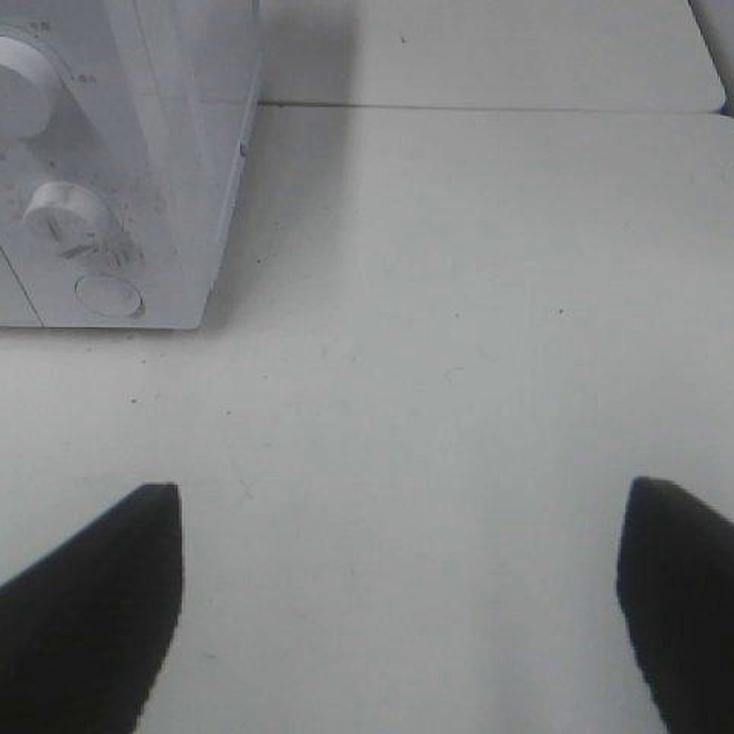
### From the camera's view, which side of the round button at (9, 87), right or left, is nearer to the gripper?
right

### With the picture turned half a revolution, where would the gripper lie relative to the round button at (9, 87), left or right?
left

